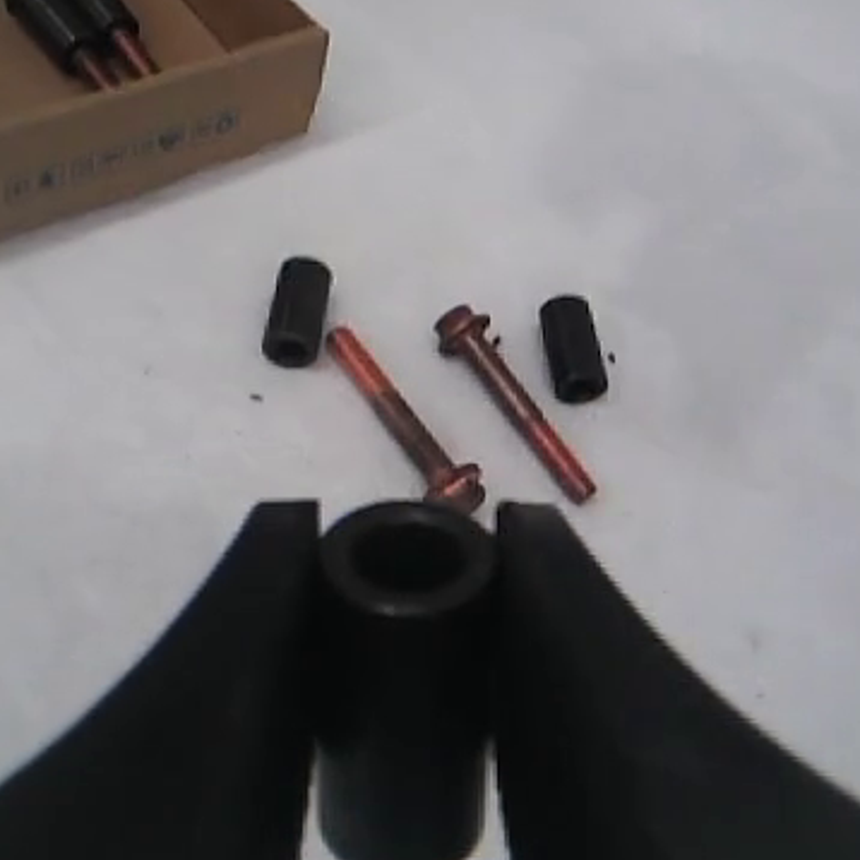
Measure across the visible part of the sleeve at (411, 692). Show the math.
True size ≈ 1.4 cm
Opposite edges: (323, 691), (486, 694)
Apparent size = √((486 − 323)² + (694 − 691)²) = 163 px
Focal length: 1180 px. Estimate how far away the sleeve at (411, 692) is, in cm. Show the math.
Depth = focal length × true size ÷ apparent size = 1180 × 1.4 ÷ 163 = 10.1 cm
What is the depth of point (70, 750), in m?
0.074
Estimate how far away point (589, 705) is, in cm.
8.0
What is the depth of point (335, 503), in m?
0.347
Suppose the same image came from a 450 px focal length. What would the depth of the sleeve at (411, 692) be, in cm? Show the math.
Depth = focal length × true size ÷ apparent size = 450 × 1.4 ÷ 163 = 3.9 cm
